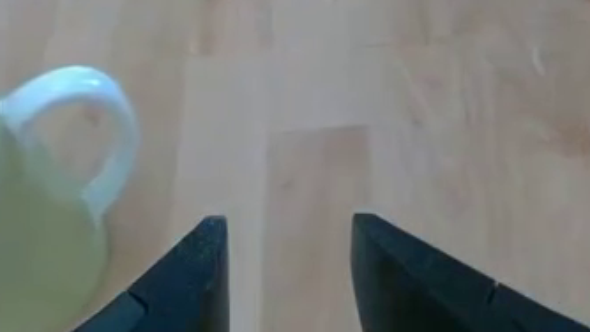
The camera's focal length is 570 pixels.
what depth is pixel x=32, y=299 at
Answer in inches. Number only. 8.5
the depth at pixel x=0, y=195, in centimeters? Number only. 17.4
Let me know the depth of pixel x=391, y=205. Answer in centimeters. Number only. 25.5
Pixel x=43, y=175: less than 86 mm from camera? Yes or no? no
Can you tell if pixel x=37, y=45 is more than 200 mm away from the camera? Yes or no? yes
